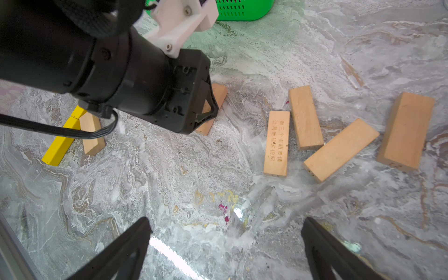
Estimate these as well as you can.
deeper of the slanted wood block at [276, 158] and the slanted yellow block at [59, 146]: The slanted yellow block
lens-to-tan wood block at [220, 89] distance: 9.4 inches
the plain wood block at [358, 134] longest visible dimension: 3.0 inches
